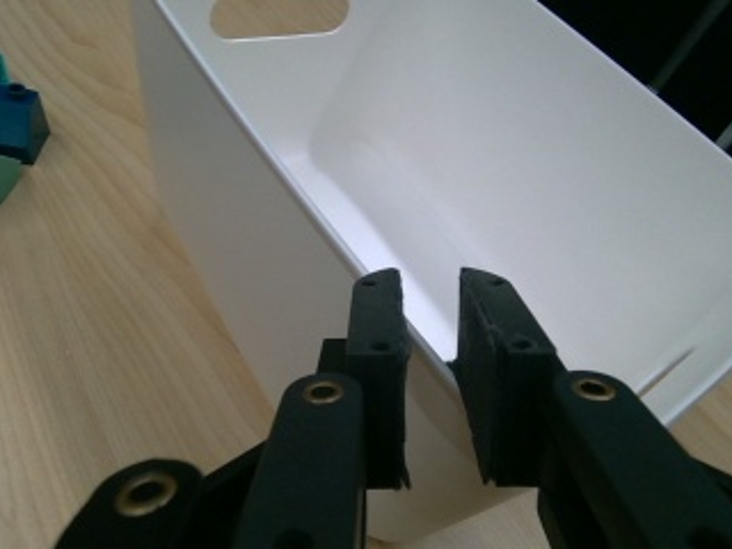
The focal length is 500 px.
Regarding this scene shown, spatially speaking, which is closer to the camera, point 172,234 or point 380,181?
point 172,234

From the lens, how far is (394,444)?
0.076 meters

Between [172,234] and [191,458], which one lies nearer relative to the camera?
[191,458]

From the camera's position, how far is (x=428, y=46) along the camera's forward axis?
302 millimetres

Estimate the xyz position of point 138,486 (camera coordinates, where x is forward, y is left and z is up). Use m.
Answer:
(0.057, 0.026, -0.024)

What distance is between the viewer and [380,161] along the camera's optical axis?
0.353 m

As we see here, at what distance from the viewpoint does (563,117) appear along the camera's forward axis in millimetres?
254

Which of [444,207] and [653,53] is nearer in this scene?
[444,207]

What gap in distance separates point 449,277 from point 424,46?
0.144 m

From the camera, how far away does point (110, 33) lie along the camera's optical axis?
385 millimetres

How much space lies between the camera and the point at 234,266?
207mm

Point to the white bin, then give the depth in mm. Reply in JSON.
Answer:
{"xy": [543, 172], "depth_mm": 270}

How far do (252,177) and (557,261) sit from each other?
19.1cm

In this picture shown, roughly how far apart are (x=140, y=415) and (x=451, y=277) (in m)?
0.187

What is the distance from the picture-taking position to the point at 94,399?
226 millimetres

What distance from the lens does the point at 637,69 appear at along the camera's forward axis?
1.965 metres

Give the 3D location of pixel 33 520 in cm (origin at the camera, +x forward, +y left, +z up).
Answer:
(19.5, 12.7, -9.4)

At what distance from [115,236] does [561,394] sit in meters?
0.271
